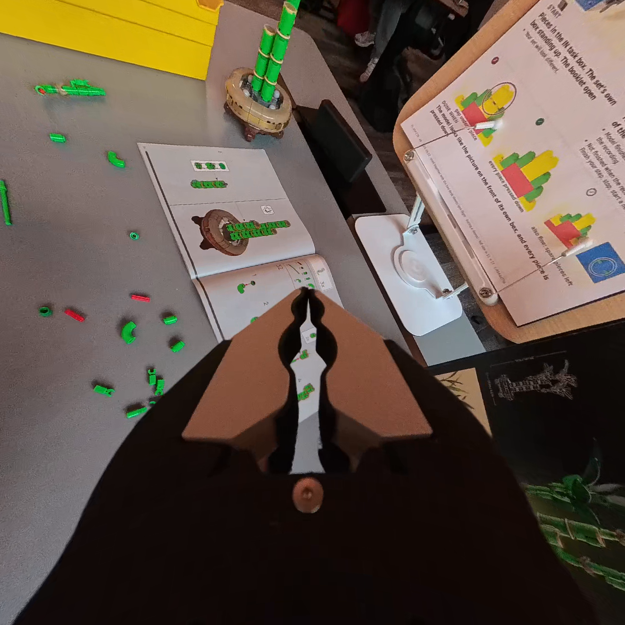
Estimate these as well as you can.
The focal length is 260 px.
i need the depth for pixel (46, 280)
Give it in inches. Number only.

9.3

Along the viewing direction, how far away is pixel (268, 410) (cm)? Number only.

7.1

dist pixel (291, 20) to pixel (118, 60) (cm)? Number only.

24.5

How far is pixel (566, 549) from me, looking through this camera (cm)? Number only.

18.5

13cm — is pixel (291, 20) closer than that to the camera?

No.

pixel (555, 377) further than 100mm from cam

Yes.

